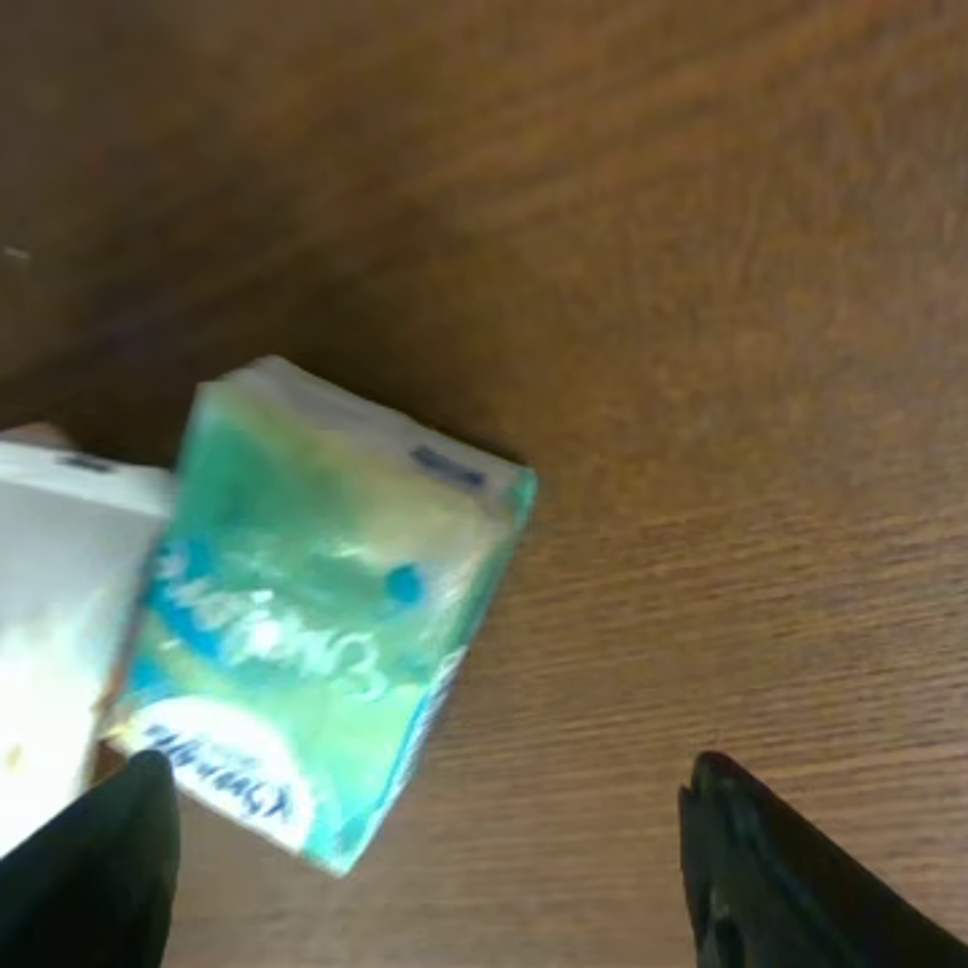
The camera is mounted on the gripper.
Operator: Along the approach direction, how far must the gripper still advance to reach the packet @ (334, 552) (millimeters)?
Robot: 40 millimeters
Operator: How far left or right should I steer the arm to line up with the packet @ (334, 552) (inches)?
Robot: 0.5 inches to the left
